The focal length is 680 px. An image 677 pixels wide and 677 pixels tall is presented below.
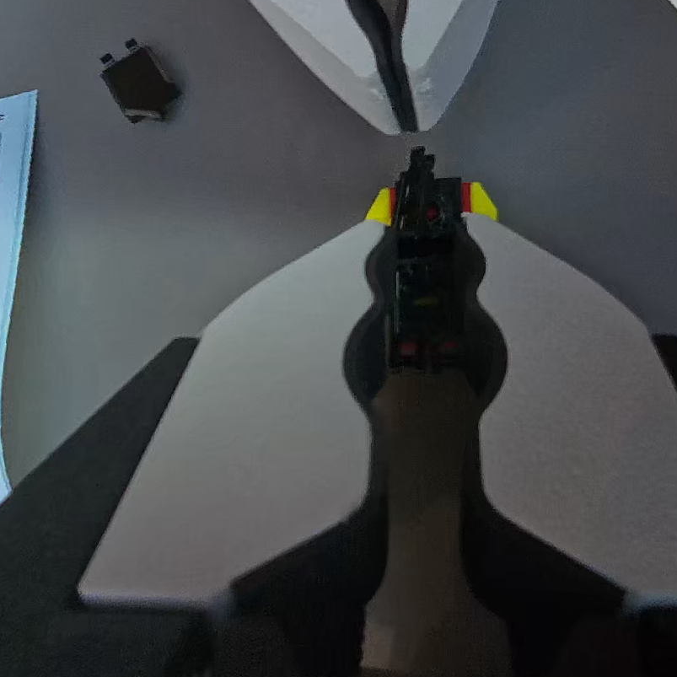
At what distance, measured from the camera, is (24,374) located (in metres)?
0.18

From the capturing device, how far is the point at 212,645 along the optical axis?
6.7cm

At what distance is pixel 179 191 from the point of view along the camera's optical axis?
18.6 centimetres

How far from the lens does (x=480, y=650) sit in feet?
0.46

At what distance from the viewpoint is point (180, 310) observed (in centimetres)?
17.7

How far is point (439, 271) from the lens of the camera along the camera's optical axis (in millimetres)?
144

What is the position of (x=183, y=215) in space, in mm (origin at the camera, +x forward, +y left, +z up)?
(184, 39, 34)

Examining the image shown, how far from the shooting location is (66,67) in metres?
0.21

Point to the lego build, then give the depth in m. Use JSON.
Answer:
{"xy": [430, 217], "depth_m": 0.149}

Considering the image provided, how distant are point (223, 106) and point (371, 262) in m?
0.10

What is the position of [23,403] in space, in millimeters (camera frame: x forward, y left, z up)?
(181, 75, -14)

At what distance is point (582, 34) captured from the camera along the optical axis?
0.17 m
